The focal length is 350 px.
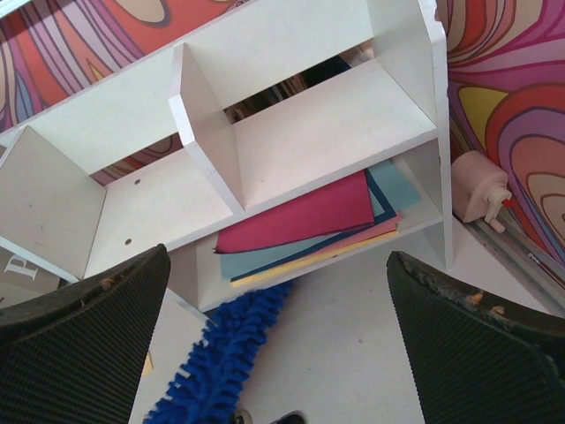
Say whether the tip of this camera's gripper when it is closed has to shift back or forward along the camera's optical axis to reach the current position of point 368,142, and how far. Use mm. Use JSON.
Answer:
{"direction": "forward", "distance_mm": 168}

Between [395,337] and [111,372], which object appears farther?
[395,337]

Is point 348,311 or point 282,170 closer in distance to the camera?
point 282,170

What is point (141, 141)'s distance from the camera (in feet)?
1.33

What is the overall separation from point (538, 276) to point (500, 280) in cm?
5.8

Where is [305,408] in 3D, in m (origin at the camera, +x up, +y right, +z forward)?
(-0.241, 0.030, 0.434)

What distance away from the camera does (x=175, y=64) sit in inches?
12.07

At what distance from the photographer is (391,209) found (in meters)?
0.41

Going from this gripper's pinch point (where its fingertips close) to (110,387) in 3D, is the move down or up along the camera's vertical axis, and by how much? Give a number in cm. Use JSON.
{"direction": "down", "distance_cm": 3.2}

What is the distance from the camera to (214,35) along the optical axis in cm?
33.5

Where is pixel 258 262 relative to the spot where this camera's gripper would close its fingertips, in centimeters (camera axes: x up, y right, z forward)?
(-4.0, -2.7, 28.1)

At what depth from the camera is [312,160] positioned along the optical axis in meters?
0.33

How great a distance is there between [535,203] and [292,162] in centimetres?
33.5

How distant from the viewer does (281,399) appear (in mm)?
452

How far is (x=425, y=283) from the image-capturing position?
113 millimetres

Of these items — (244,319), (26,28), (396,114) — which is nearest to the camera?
(396,114)

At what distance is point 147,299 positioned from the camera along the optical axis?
5.00 inches

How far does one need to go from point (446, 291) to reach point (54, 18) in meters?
0.70

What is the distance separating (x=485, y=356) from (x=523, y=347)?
15 millimetres

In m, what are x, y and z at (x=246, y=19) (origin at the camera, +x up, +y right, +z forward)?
(0.186, -0.033, 0.330)

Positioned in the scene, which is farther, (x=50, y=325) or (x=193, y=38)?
(x=193, y=38)

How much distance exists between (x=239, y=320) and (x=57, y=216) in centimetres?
22.9

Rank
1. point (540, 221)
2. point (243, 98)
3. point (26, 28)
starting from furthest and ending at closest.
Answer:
point (26, 28) → point (540, 221) → point (243, 98)

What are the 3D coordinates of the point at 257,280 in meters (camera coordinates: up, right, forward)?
(-0.079, -0.029, 0.426)

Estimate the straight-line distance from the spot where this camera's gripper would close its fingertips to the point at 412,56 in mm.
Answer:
229

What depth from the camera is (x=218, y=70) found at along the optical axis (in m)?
0.36

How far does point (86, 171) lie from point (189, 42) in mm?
204
